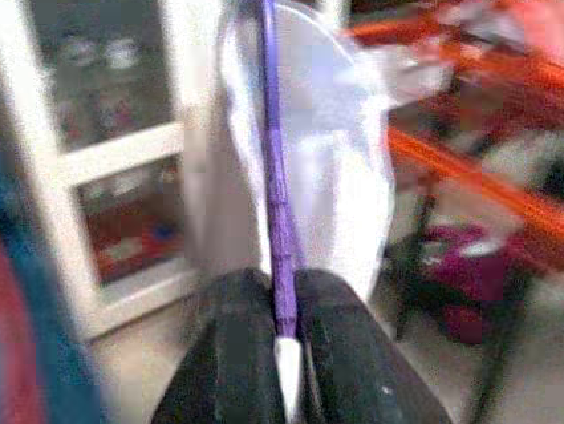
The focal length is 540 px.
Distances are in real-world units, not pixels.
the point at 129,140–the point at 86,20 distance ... 8 inches
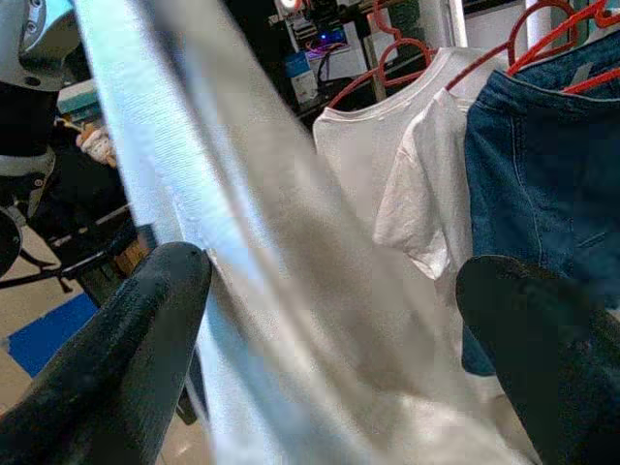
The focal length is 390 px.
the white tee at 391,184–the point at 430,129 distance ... 4 inches
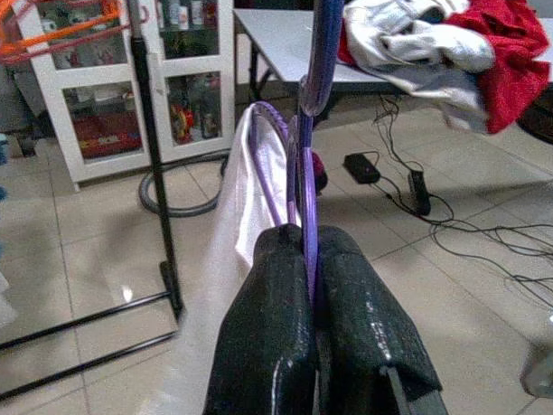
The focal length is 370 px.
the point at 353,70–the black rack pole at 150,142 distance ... 16 inches
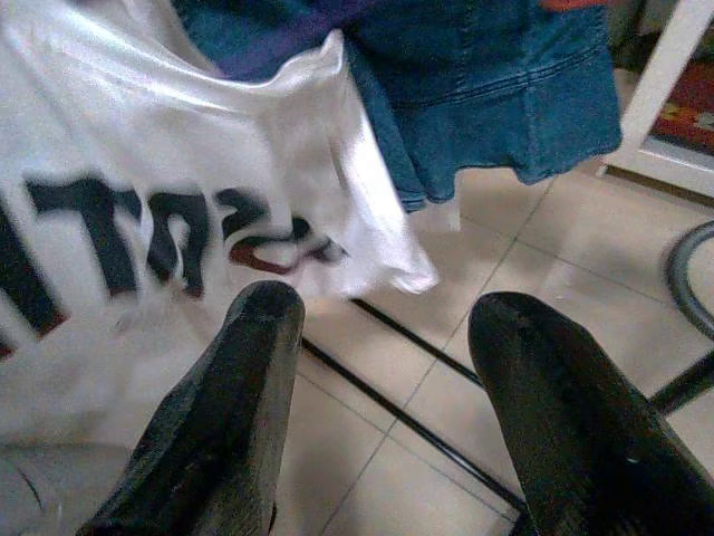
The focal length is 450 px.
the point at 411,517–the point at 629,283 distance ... 23 inches
